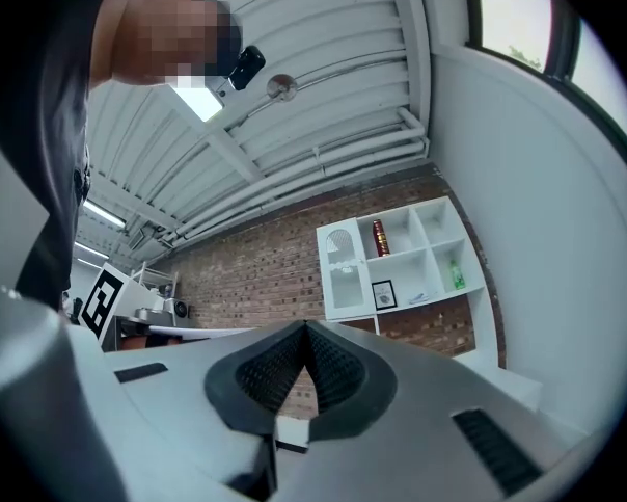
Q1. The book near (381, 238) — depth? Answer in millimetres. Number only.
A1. 1003

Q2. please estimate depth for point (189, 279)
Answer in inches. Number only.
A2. 82.3

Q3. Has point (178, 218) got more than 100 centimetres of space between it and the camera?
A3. Yes.

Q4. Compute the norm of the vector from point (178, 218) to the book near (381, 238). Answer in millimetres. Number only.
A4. 3165

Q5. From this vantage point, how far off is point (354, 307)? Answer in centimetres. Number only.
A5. 89.0

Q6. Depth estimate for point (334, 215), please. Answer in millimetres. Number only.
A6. 1538

